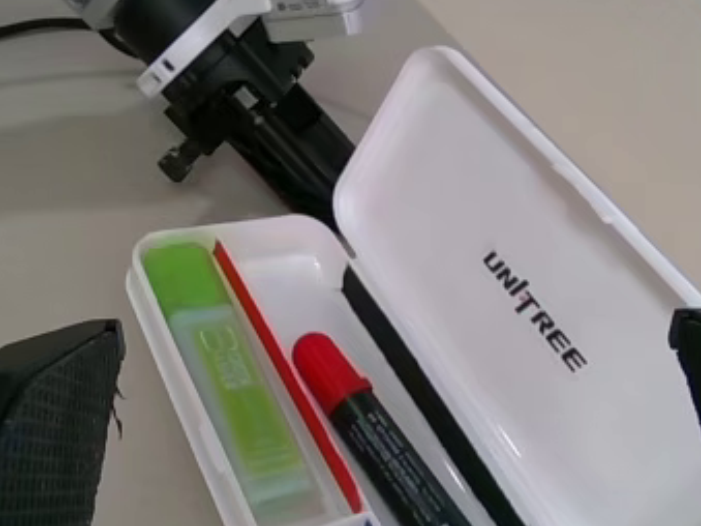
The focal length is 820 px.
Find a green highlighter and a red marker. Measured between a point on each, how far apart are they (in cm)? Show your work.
Green highlighter: pixel (228, 382), depth ≈ 28.3 cm
Red marker: pixel (412, 483), depth ≈ 27.0 cm
Difference across the image ≈ 7.0 cm
Depth difference = 28.3 − 27.0 = 1.3 cm
Total distance = √(difference across the image² + depth difference²) = √(7.0² + 1.3²) = 7.1 cm
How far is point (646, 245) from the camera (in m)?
0.239
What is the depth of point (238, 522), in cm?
25.1
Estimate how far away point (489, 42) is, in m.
0.608
